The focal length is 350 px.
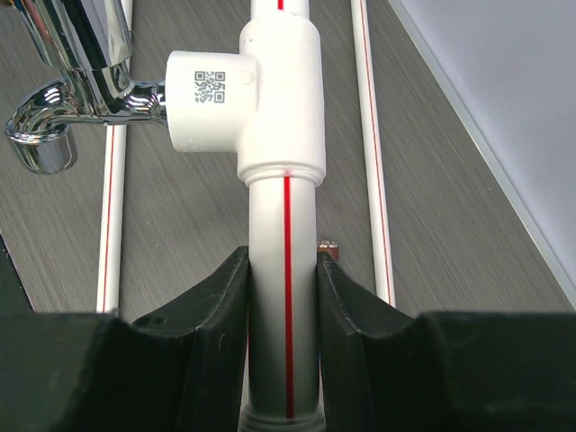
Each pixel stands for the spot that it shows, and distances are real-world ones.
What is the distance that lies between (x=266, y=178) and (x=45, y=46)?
3.17 inches

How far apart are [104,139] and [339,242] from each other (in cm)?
37.6

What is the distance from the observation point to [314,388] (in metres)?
0.117

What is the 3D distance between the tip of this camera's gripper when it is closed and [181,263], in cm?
37.7

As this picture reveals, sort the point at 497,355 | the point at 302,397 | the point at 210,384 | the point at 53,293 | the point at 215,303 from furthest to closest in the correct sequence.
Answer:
1. the point at 53,293
2. the point at 302,397
3. the point at 215,303
4. the point at 210,384
5. the point at 497,355

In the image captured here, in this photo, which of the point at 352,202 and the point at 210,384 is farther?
the point at 352,202

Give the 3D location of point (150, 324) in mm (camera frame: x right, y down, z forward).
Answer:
(-28, 22, 71)

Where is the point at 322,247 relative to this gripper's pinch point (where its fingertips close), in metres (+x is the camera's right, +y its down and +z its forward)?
(0.049, 0.027, 0.338)

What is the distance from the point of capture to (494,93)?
21.98 inches

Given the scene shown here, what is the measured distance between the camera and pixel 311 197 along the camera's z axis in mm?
132

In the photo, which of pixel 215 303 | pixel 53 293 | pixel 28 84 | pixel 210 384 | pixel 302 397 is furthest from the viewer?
pixel 28 84

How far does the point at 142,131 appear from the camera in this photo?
0.518 meters

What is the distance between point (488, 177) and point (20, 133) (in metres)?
0.625

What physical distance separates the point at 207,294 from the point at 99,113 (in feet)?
0.267

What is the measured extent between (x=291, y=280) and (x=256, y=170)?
0.134 feet

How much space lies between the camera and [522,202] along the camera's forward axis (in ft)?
1.917

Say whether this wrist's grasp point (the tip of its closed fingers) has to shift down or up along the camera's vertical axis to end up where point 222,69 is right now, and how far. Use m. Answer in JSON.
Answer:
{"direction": "up", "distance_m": 0.070}

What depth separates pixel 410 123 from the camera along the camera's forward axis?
581 mm

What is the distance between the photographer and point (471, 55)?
56.5 centimetres

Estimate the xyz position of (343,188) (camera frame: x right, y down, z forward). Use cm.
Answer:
(8.3, -4.2, 54.4)

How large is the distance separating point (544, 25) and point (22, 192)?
728mm

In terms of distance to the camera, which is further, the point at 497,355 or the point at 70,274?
the point at 70,274

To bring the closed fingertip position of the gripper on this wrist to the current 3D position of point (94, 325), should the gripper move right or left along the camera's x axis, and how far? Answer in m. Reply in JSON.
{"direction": "left", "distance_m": 0.016}

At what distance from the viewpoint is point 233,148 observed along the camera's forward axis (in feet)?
0.441

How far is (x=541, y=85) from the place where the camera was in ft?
1.595

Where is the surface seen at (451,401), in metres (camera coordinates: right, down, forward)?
(0.014, 0.016, 0.029)

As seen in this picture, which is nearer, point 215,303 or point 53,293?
point 215,303
